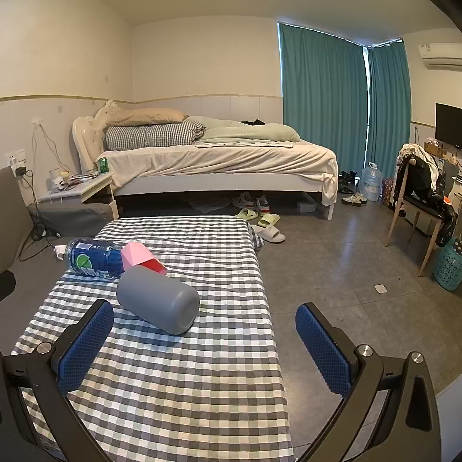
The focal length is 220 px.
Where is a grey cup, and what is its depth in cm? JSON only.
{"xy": [157, 299], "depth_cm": 25.4}
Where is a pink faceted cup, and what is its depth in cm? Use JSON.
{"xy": [138, 256], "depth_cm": 34.3}
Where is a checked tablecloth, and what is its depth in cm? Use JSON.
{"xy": [177, 383], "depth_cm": 21.3}
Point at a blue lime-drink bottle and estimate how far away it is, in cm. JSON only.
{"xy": [95, 261], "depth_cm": 35.5}
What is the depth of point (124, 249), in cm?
39.0
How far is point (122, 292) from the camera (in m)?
0.270
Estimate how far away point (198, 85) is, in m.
2.494
